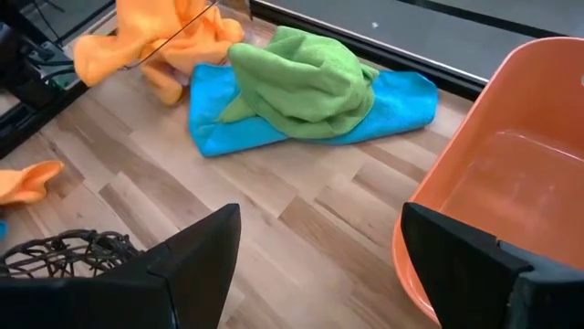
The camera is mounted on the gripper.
What's the planar correction from the current tool axis to the green towel @ (305, 80)? Reply in plain English. -> About 0.3 centimetres left and 2.6 centimetres up.
Tell me the sideways offset of the orange bin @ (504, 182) relative to the end effector. Reply in plain English. -> From here, 21.8 centimetres right.
How much farther forward along the tool axis is the orange bin than the fingertips? Reply in plain English. -> The orange bin is 20.6 centimetres ahead.
gripper to the blue towel @ (402, 112): go left or go right? Reply in plain English. -> Hmm, right.
The green towel @ (305, 80) — depth? Reply in plain English. -> It's about 35.4 centimetres away.
